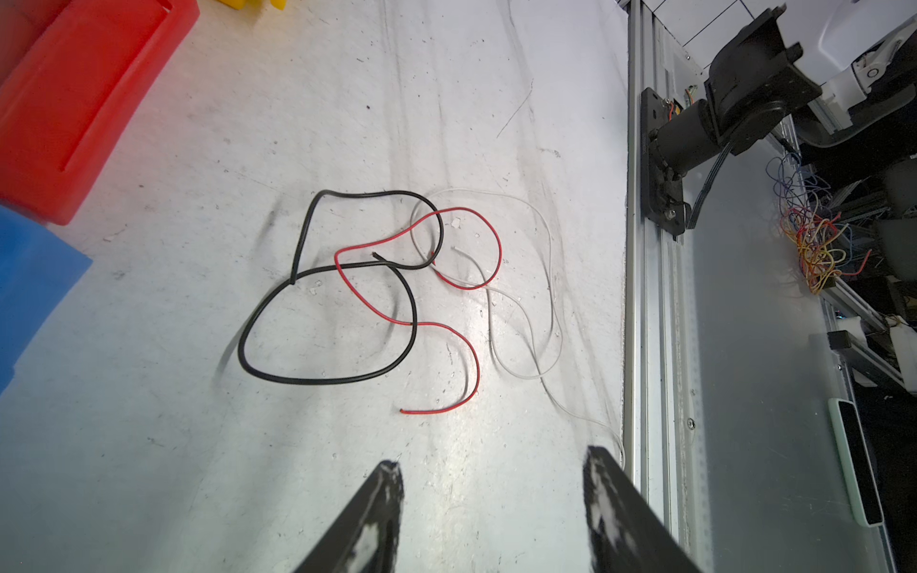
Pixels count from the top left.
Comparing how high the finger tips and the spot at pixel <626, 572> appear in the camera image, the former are higher.
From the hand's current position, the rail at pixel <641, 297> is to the right.
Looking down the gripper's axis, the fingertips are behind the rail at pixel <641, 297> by 22.9 centimetres.
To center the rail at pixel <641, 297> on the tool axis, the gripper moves 17.1 centimetres to the right and 6.9 centimetres down.
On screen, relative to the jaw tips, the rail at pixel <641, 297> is higher.
